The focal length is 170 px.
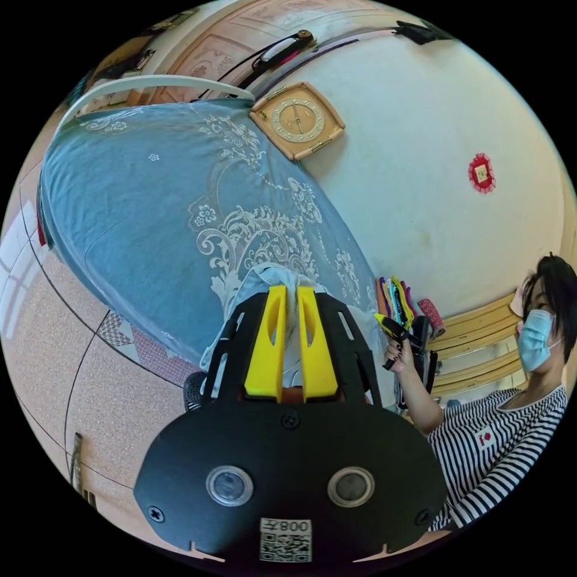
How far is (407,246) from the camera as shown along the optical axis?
54.16 inches

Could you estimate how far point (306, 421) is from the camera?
0.047m

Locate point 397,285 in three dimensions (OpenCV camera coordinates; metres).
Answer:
(1.042, -0.072, 1.476)

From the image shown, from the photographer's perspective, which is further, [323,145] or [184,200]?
[323,145]

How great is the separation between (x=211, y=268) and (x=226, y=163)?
433mm

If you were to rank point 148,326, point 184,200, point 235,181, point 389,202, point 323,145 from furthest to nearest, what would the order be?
point 389,202 → point 323,145 → point 235,181 → point 184,200 → point 148,326

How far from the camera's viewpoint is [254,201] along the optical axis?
541mm

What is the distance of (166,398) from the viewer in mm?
673

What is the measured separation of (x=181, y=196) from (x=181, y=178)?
0.223 feet

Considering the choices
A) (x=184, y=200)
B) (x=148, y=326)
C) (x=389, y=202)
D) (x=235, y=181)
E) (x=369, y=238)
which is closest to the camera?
(x=148, y=326)

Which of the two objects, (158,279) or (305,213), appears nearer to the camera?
(158,279)

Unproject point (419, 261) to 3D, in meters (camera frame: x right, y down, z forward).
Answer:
(1.340, -0.327, 1.453)

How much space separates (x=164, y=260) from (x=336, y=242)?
3.209 ft

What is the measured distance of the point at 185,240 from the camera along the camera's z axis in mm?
313

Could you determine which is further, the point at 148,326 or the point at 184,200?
the point at 184,200

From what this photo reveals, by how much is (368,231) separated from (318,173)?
0.669m

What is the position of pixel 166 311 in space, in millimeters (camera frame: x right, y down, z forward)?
(-237, 34, 265)

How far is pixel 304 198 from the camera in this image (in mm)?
884

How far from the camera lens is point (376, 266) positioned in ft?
5.414

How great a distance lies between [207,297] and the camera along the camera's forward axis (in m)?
0.324

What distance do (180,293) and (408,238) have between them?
1.744 meters

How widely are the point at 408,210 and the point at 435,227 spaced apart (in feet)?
1.121

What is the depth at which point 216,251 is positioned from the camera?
37.1 cm
